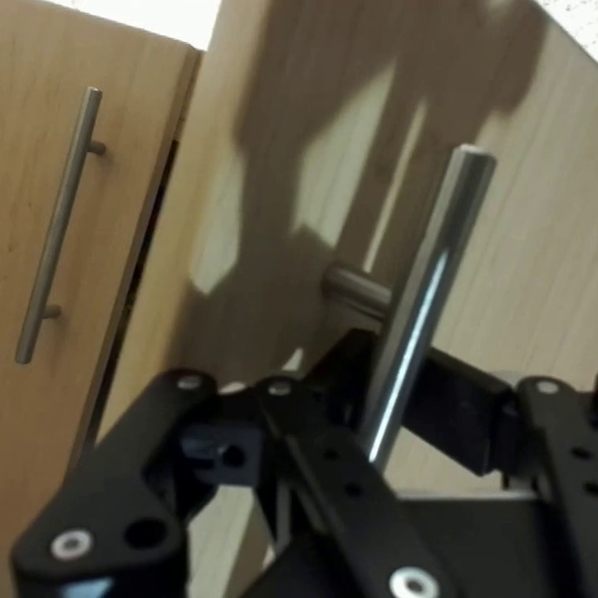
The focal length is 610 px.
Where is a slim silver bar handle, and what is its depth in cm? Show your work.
Location: (83, 146)
Edge pixels: (27, 363), (102, 96)
Size in the image = sqrt((102 - 27)^2 + (363 - 96)^2) = 277 px
True size: about 19.9 cm
Distance from the camera = focal length * true size / size in the image = 610 * 19.9 / 277 = 43.8 cm
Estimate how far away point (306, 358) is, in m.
0.165
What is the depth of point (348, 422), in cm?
10.5
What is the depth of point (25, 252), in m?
0.471
